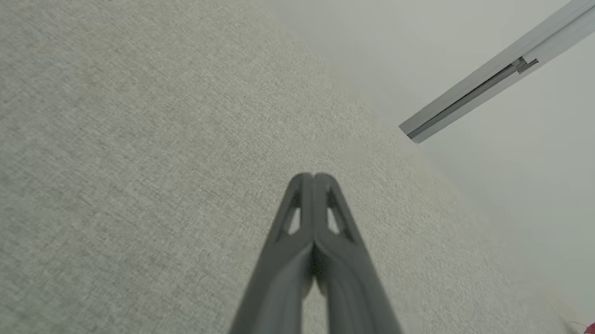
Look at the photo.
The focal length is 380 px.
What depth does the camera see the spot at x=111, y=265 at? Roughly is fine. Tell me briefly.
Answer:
Along the camera's viewing axis, the spot at x=111, y=265 is 159 millimetres out.
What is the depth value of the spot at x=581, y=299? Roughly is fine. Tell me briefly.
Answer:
Along the camera's viewing axis, the spot at x=581, y=299 is 898 millimetres out.
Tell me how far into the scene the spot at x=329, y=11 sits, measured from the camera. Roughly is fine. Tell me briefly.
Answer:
Along the camera's viewing axis, the spot at x=329, y=11 is 665 millimetres out.
